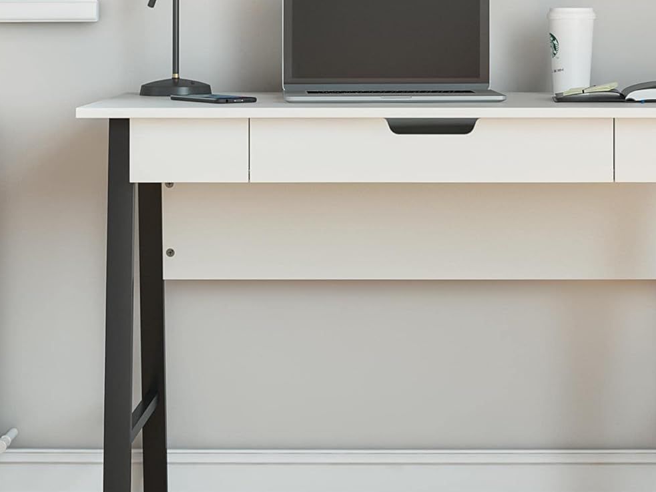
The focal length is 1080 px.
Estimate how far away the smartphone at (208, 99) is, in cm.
182.2
